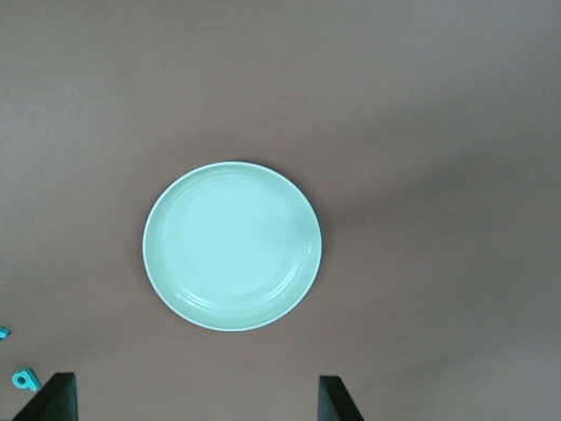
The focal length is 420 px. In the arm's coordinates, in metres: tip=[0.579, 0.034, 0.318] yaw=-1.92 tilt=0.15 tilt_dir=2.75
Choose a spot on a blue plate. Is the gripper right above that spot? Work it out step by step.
Blue plate: pixel (231, 240)
Going straight down, the gripper lands at: (217, 213)
Gap right in the image ≈ 0.015 m
Gap up in the image ≈ -0.032 m
Image right, in the arm's axes = (cos(yaw), sin(yaw)) = (cos(-1.92), sin(-1.92)) = (-0.342, -0.940)
Image up, in the arm's axes = (-sin(yaw), cos(yaw)) = (0.940, -0.342)
Move = gap right × image right + gap up × image up = 0.015 × (-0.342, -0.940) + (-0.032) × (0.940, -0.342) = (-0.035, -0.003) m
Goal = tip + move = (0.579, 0.034) + (-0.035, -0.003) = (0.544, 0.031) m
Distance to move = √((-0.035)² + (-0.003)²) = 0.035 m
Lined up (within 0.02 m)? 0.035 ≥ 0.02, so no
